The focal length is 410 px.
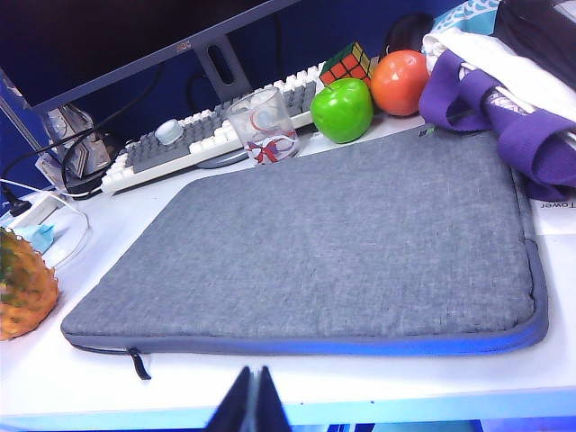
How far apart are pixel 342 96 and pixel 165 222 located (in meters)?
0.268

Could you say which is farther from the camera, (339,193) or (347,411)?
(339,193)

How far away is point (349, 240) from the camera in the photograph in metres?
0.328

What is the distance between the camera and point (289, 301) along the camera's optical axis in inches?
11.81

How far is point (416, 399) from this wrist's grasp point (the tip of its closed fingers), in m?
0.168

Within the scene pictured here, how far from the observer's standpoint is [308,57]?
711 millimetres

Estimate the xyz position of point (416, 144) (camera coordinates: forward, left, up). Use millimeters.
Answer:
(410, -123, 70)

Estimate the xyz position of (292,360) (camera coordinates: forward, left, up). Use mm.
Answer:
(281, 0, -100)

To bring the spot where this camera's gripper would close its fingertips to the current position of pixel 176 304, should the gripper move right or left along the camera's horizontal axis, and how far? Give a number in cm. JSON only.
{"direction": "left", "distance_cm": 9.1}

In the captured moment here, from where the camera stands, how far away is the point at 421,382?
233 millimetres

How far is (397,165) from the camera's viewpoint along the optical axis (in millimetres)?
396

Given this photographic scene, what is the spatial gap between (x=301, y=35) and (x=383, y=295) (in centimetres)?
55.5

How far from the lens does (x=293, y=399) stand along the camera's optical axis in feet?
0.844

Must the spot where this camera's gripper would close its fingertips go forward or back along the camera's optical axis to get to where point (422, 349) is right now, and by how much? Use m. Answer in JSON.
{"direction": "forward", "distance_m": 0.136}

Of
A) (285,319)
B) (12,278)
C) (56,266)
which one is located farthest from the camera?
(56,266)

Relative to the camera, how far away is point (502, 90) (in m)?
0.327

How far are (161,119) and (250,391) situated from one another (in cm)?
82.3

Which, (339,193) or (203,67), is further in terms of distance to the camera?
(203,67)

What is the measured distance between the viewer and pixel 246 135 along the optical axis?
1.786ft

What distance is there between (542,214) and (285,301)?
7.65 inches

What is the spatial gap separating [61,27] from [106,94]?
0.208m

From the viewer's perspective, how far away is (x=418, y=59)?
48.7cm

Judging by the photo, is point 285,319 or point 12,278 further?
point 12,278

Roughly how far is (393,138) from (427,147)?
0.193 feet

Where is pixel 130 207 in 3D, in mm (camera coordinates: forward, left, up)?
(664, 263, 12)

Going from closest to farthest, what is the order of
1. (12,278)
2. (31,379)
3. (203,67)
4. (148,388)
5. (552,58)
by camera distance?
(148,388) → (552,58) → (31,379) → (12,278) → (203,67)

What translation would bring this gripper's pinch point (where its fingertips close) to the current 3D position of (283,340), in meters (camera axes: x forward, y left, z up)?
(0.177, -0.003, -0.047)
